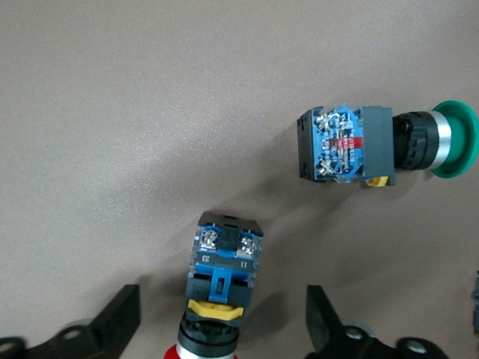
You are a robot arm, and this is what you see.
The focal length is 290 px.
To carry something from the green button at column 358, row 142 over to the red button at column 221, row 262, which direction in the camera image does the arm travel, right or left?

left

Suppose the camera faces due south. Is the red button at column 221, row 262 on the east or west side of the green button at column 358, row 142?

east

